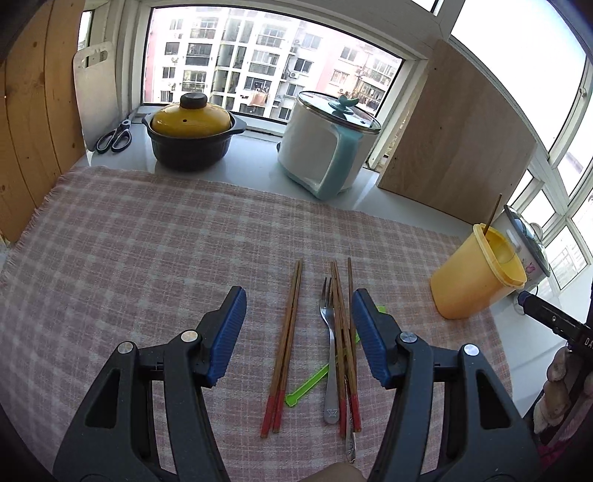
Prompt: what's the real distance the spot at (287, 231) to the spot at (207, 334)
(in millimetres)
Response: That's roughly 262 mm.

Prompt: How far does the spot at (142, 204) lie from the point of view of this shot in millimetres?
Response: It's about 281 mm away.

Prompt: How far is the spot at (439, 195) to the spot at (389, 214) in millimetres?
Response: That's roughly 221 mm.

Prompt: Tell me if the spot at (207, 334) is farther away than the spot at (406, 210). Yes or no?
Response: no

Prompt: Compute the depth of the spot at (389, 214) in camera coordinates. (in millimetres)
Response: Depth: 459 mm.

Prompt: Measured from the camera, is the spot at (439, 195) farther than the spot at (466, 111)? Yes or no?
Response: yes

Prompt: please estimate depth for the spot at (287, 231)
(in millimetres)
Response: The spot at (287, 231) sits about 334 mm away.

Prompt: Not the pixel distance, the real one: how far is the spot at (406, 210) from the spot at (466, 111) in millimetres?
Response: Close to 308 mm.

